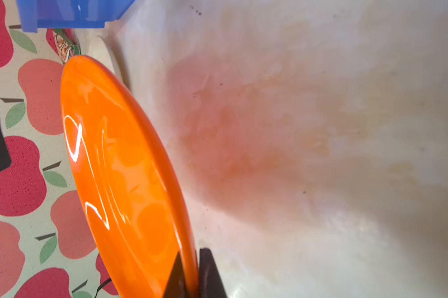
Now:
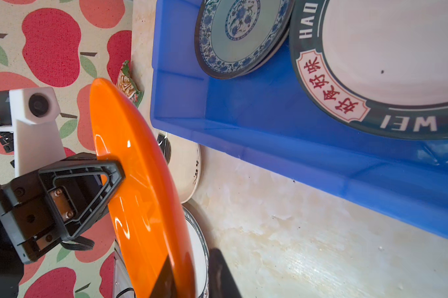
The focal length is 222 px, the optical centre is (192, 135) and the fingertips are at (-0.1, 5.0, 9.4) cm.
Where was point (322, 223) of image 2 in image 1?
[245, 47]
